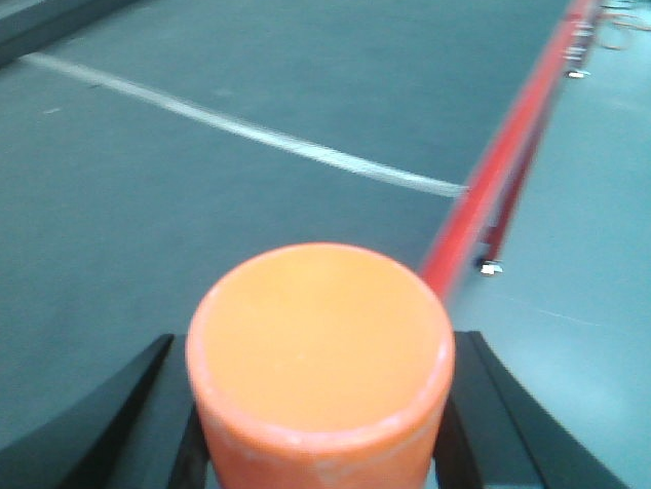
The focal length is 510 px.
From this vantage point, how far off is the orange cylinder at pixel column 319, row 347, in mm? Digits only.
89
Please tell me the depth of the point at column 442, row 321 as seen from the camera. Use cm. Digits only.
9.5
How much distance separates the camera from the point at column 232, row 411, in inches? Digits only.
3.2
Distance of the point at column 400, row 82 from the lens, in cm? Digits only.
83.9
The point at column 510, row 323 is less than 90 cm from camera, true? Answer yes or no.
No
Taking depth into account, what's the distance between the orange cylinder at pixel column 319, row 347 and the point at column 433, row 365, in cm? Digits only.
1.9
